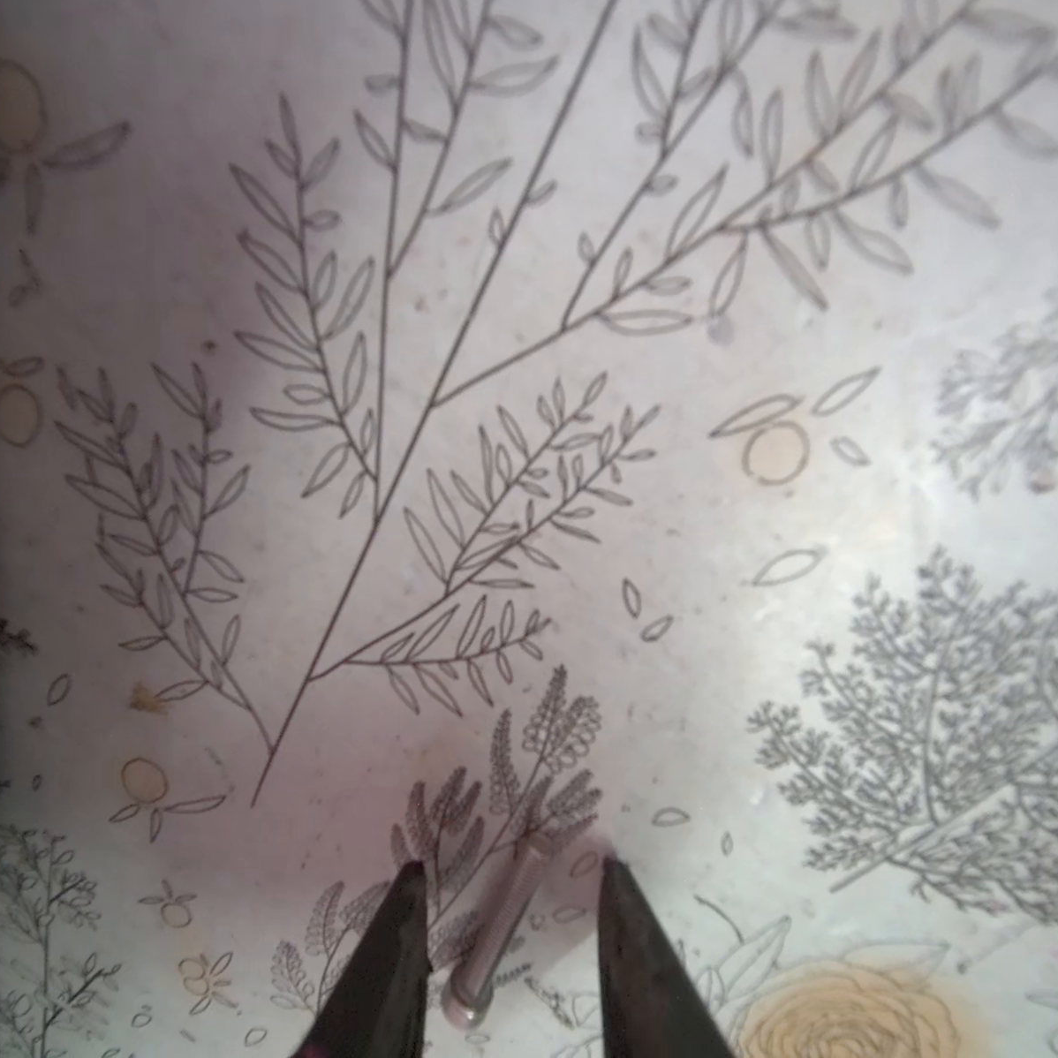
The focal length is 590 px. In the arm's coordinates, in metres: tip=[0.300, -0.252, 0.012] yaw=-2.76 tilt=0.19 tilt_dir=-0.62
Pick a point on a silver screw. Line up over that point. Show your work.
Silver screw: pixel (467, 993)
Where the gripper would land: (522, 884)
Gap right in the picture ≈ -0.008 m
Gap up in the picture ≈ -0.018 m
Picture right, in the arm's axes = (cos(yaw), sin(yaw)) = (cos(-2.76), sin(-2.76)) = (-0.928, -0.372)
Picture up, in the arm's axes = (-sin(yaw), cos(yaw)) = (0.372, -0.928)
Move = gap right * picture right + gap up * picture up = -0.008 * (-0.928, -0.372) + (-0.018) * (0.372, -0.928) = (0.001, 0.020) m
Target = tip + move = (0.300, -0.252) + (0.001, 0.020) = (0.301, -0.232) m
Distance to move = sqrt(0.001^2 + 0.020^2) = 0.02002 m
Lined up to begin with (within 0.02 m)? 0.02002 >= 0.02, so no
